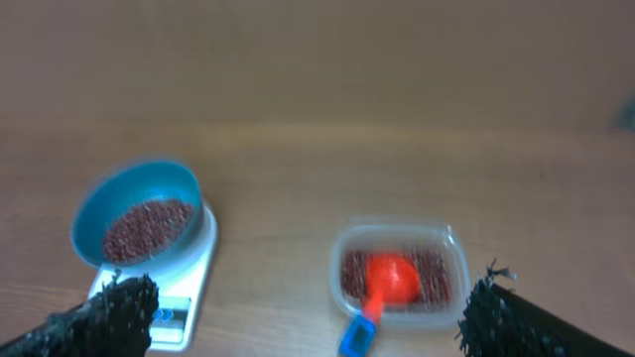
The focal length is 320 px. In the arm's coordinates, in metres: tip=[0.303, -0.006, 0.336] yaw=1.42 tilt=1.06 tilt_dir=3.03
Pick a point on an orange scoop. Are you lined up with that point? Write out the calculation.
Orange scoop: pixel (393, 284)
Spot straight below the gripper: below the picture
Error right in the picture ≈ 0.076 m
Error up in the picture ≈ 0.098 m
Picture right, in the arm's axes = (cos(yaw), sin(yaw)) = (cos(1.42), sin(1.42)) = (0.150, 0.989)
Picture up, in the arm's axes = (-sin(yaw), cos(yaw)) = (-0.989, 0.150)
Move = error right × picture right + error up × picture up = 0.076 × (0.150, 0.989) + 0.098 × (-0.989, 0.150) = (-0.086, 0.090) m
Goal = tip + move = (0.303, -0.006) + (-0.086, 0.090) = (0.217, 0.084) m
Length of the move = √((-0.086)² + 0.090²) = 0.124 m
Lined up (within 0.02 m)? 0.124 ≥ 0.02, so no
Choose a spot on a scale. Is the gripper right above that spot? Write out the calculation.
Scale: pixel (177, 274)
Spot straight below the gripper: below the picture
Error right in the picture ≈ -0.213 m
Error up in the picture ≈ 0.121 m
Picture right, in the arm's axes = (cos(yaw), sin(yaw)) = (cos(1.42), sin(1.42)) = (0.150, 0.989)
Picture up, in the arm's axes = (-sin(yaw), cos(yaw)) = (-0.989, 0.150)
Move = error right × picture right + error up × picture up = -0.213 × (0.150, 0.989) + 0.121 × (-0.989, 0.150) = (-0.152, -0.193) m
Goal = tip + move = (0.303, -0.006) + (-0.152, -0.193) = (0.151, -0.199) m
Length of the move = √((-0.152)² + (-0.193)²) = 0.246 m
Lined up (within 0.02 m)? 0.246 ≥ 0.02, so no
